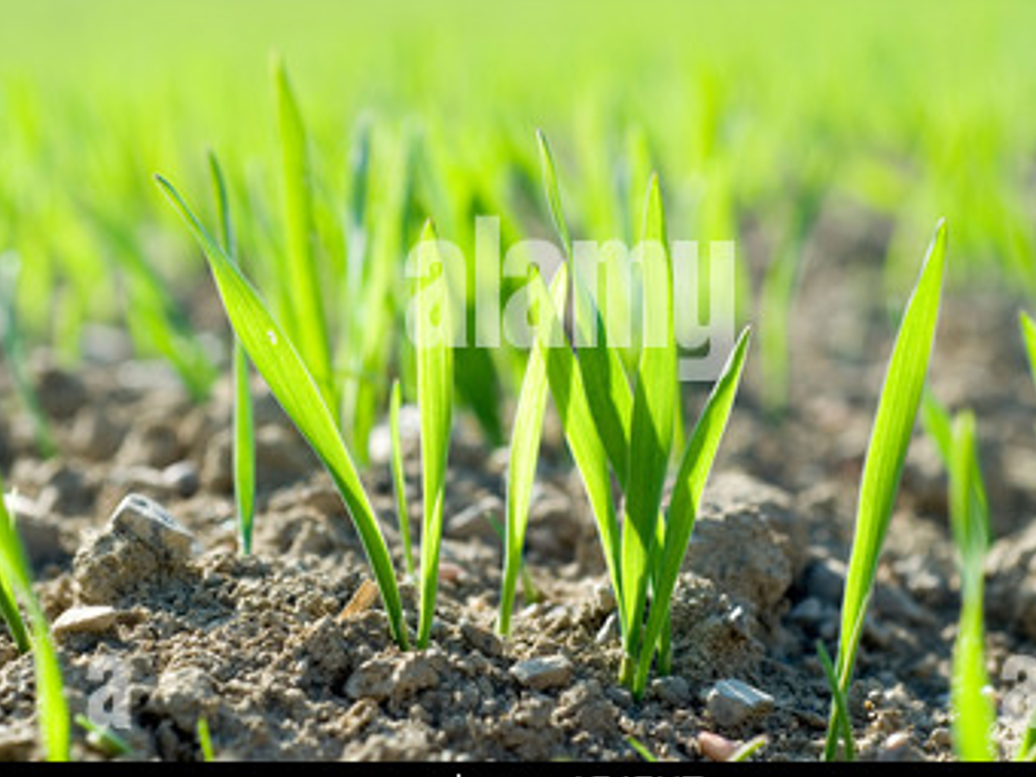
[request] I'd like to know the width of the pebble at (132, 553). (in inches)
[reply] A gripper closing on the pebble at (132, 553) needs an opening of about 0.5 inches.
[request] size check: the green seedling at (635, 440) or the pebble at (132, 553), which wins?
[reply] Measured along its longest side, the larger of the green seedling at (635, 440) and the pebble at (132, 553) is the green seedling.
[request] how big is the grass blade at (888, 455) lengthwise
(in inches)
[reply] A ruler laid along the grass blade at (888, 455) would read about 3.5 inches.
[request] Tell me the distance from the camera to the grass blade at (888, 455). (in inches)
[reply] Relative to the camera, the grass blade at (888, 455) sits at a depth of 14.2 inches.
